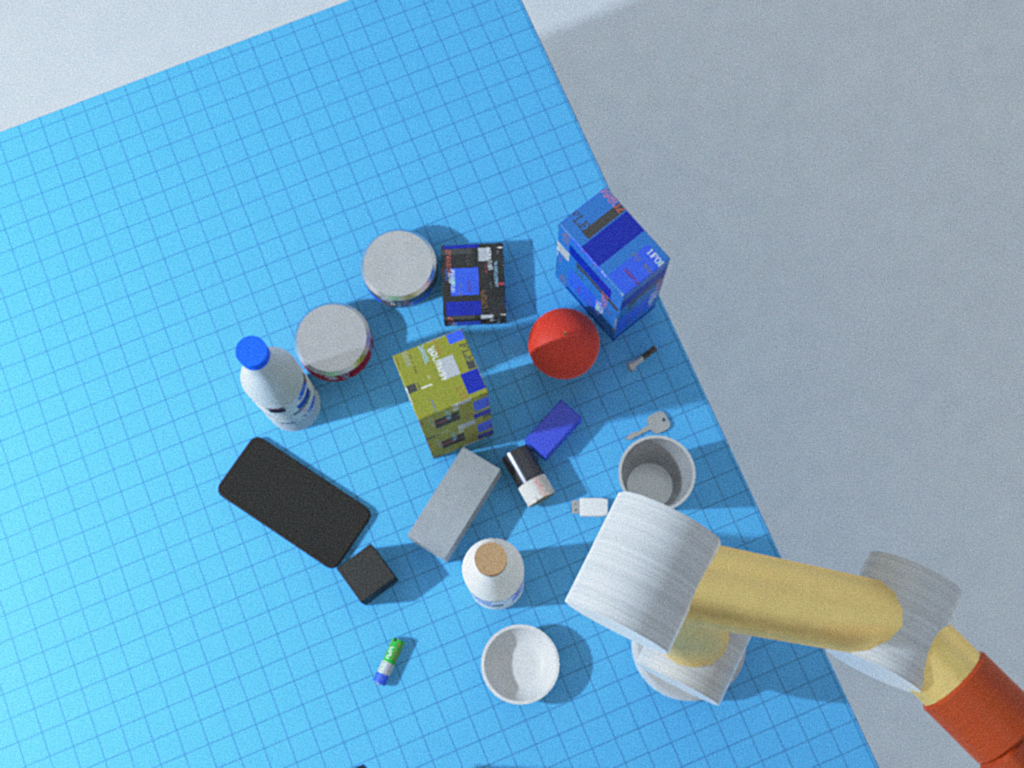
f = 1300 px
Depth estimate for the plug at column 590, row 507, please.
1.41 m
Which one is deeper in the image, the block at column 367, row 574 or pixel column 617, row 617?
the block at column 367, row 574
Estimate how far from the lens the box at column 609, row 263 is.
1.31 m
What's the z-distance of the bolt at column 641, row 358 from the camera?
1.45 m
Which of these two is further from the camera: pixel column 13, row 294, pixel column 829, row 455?
pixel column 829, row 455
